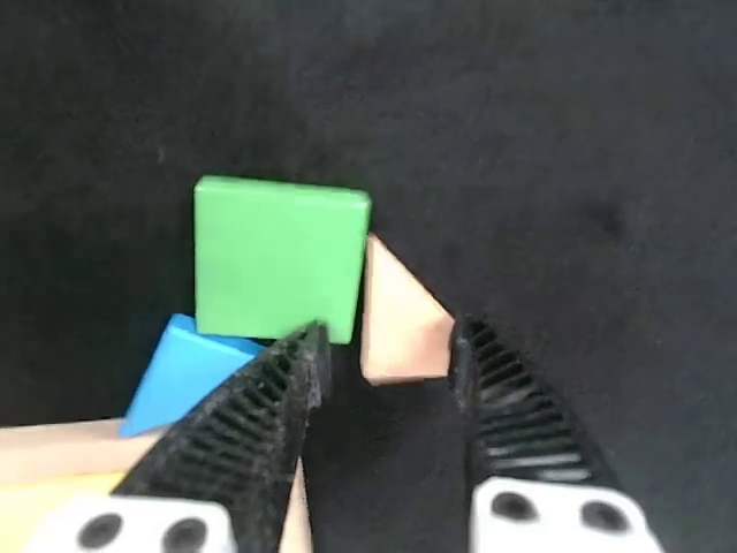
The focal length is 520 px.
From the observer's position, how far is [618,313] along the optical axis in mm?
153

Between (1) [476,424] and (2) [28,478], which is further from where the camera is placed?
(2) [28,478]

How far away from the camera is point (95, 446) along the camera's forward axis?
0.138 metres

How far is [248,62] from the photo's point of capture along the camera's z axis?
118 mm

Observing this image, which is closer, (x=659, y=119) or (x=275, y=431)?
(x=275, y=431)

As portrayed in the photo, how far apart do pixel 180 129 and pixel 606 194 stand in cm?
10.9

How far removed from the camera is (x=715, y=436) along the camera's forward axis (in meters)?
0.174

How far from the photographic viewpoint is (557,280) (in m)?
0.147

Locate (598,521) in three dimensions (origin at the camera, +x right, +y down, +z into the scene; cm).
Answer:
(3.4, 3.7, 7.6)

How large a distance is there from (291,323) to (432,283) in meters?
0.040

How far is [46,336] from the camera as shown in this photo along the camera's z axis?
135mm

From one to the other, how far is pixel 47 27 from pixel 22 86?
1.4 cm

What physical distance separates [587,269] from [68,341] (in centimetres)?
14.1

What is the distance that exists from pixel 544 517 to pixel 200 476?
0.052 m

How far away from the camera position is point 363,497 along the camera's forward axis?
0.166 meters

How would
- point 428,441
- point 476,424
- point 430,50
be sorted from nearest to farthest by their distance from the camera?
1. point 476,424
2. point 430,50
3. point 428,441

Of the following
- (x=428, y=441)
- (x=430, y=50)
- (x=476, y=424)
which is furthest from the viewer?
(x=428, y=441)

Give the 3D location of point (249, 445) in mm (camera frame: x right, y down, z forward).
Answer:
(-20, 31, 91)

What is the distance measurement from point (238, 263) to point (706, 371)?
0.480 feet

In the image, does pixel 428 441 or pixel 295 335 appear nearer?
pixel 295 335

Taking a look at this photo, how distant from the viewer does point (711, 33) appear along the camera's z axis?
0.126 m

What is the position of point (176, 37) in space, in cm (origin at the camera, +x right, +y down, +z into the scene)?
(-4.0, -5.0, 11.4)

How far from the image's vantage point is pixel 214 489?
8.2cm
